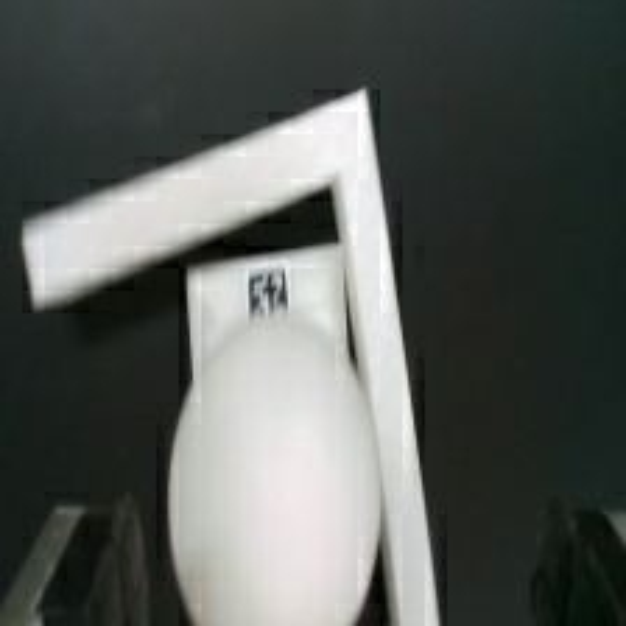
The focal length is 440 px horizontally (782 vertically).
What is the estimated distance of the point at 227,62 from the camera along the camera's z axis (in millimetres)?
245

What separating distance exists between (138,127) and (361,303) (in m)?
0.132

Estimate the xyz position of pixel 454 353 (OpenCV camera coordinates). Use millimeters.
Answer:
(81, 15, 261)

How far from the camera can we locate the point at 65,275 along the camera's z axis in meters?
0.209

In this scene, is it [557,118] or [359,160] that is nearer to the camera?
[359,160]

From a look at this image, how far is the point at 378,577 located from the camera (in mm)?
259

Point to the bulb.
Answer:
(272, 482)

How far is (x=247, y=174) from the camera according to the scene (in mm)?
217

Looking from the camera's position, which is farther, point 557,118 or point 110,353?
point 557,118

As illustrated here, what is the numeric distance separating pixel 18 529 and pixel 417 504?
0.213m

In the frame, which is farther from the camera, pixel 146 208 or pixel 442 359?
pixel 442 359

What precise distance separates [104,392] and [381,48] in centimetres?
18.8

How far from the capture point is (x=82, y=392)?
23.9 cm

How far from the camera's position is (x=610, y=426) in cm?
27.2

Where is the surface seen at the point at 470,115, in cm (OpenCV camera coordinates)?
(9.0, -6.3, 25.9)

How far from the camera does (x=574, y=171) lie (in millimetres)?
266

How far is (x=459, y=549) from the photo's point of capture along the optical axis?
26.4 cm

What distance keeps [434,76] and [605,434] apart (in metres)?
0.162
